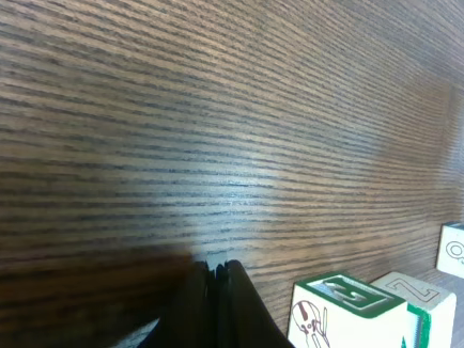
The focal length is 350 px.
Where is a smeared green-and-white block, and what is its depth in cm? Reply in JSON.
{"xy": [348, 314], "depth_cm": 11.0}
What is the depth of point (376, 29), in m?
0.145
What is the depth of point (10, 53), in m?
0.064
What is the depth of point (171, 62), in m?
0.086
